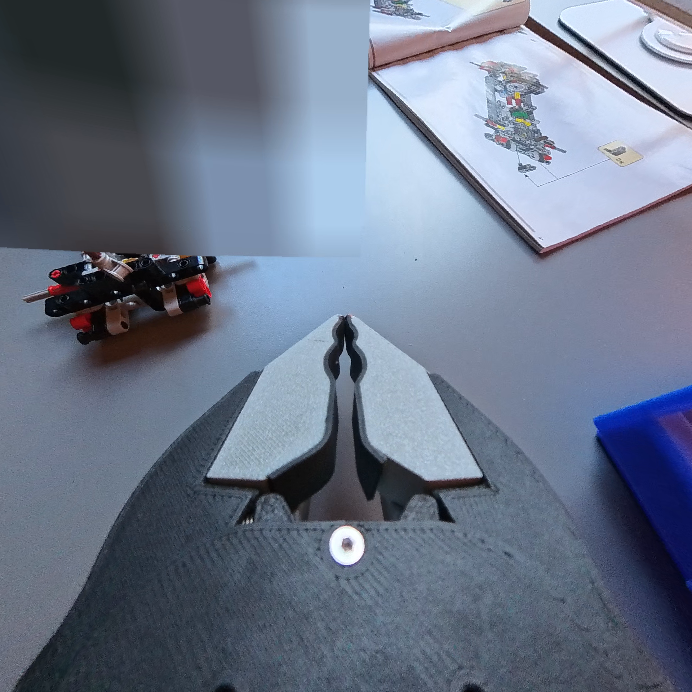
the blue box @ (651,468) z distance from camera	11.3 cm
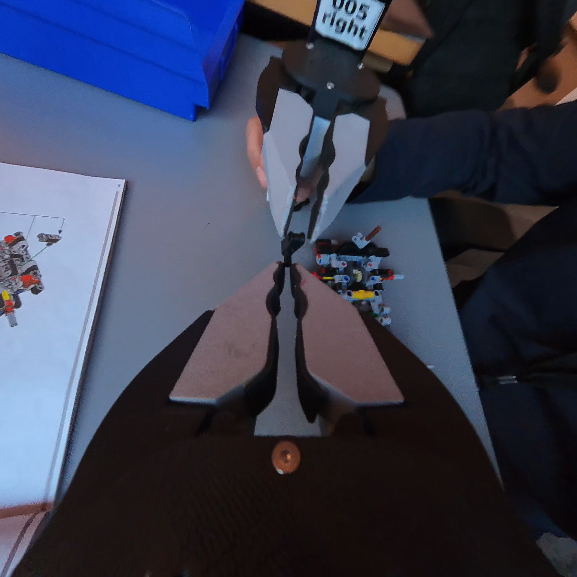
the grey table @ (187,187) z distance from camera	25.9 cm
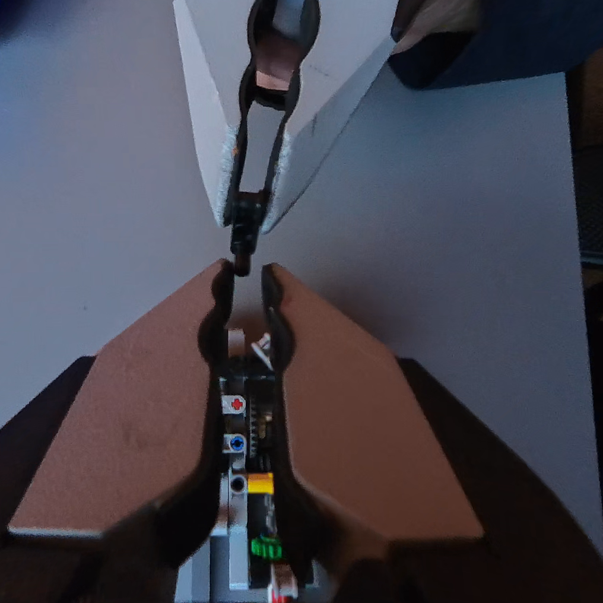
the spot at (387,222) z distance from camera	26.2 cm
